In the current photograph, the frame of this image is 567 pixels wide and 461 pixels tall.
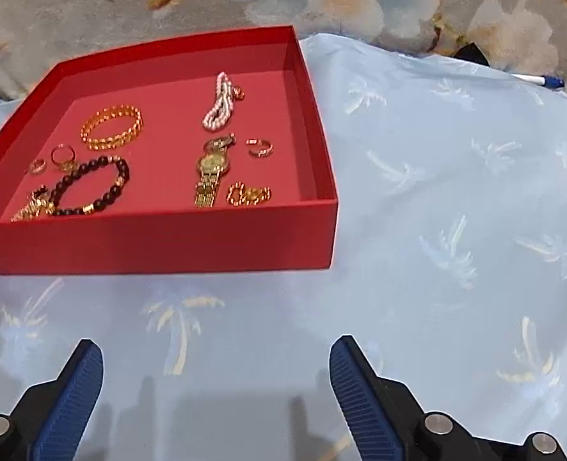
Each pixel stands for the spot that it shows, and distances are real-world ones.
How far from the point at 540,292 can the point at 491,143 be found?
0.134 meters

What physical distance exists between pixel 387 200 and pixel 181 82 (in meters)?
0.237

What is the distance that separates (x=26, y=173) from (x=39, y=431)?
289 millimetres

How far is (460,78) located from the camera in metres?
0.345

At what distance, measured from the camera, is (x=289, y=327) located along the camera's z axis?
0.605 ft

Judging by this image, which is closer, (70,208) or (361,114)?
(70,208)

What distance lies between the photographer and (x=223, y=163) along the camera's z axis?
10.43 inches

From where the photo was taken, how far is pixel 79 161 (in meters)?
0.290

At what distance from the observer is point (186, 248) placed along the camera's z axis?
0.194m

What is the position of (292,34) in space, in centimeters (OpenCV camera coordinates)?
(1.4, -17.5, 32.5)

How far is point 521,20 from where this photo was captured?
1.128 feet

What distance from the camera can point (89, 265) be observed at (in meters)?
0.202

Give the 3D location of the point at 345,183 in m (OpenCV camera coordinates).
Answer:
(0.042, -0.031, 0.262)

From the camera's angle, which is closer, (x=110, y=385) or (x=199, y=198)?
(x=110, y=385)

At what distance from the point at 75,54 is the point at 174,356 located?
442 millimetres

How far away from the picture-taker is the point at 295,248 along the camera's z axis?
0.646 feet

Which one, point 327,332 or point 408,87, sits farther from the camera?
point 408,87
